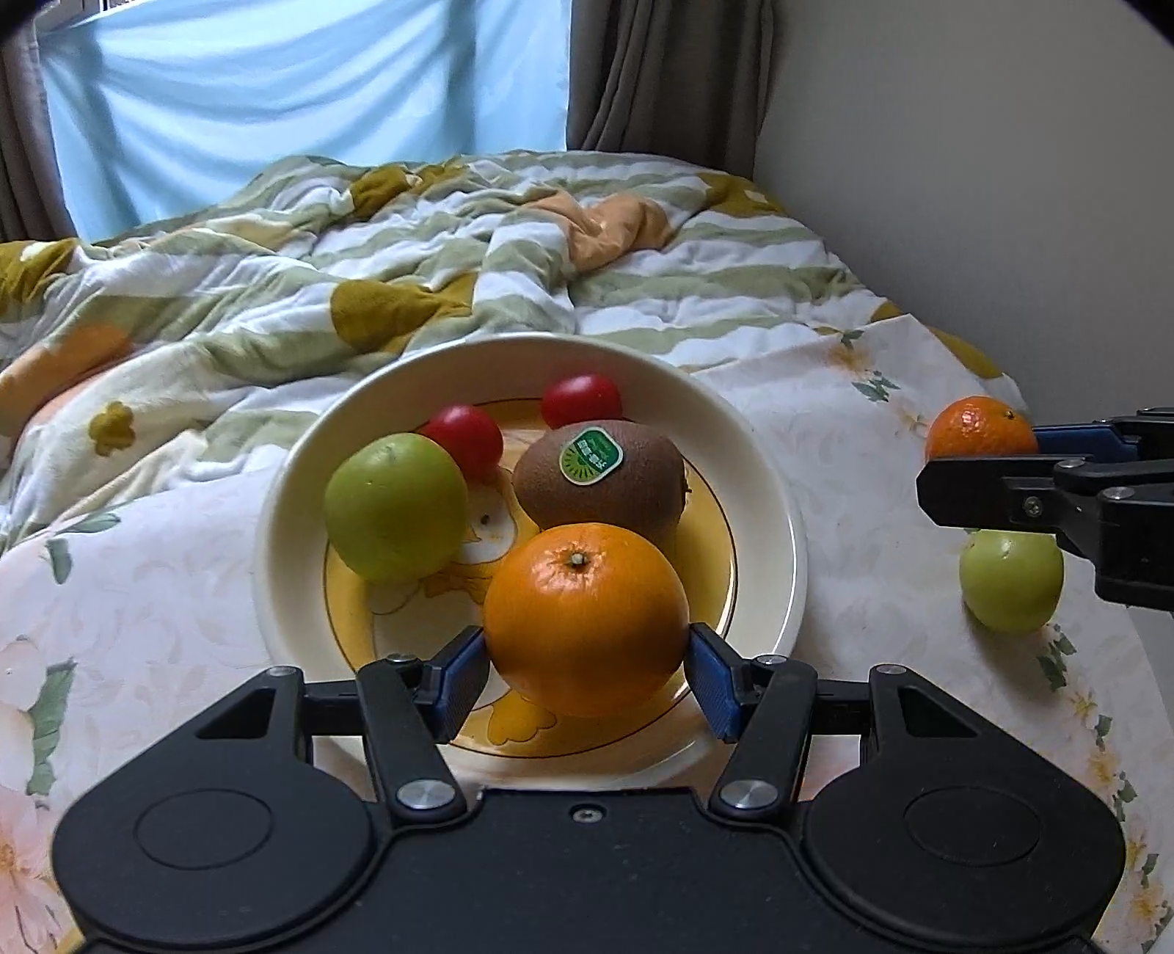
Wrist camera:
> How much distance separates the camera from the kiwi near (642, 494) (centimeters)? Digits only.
18.2
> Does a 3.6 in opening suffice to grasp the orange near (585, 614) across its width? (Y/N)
Y
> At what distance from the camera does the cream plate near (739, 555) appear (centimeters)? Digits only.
20.6
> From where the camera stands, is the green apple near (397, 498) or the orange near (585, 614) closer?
orange
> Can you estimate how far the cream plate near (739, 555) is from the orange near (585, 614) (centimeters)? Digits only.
10.4
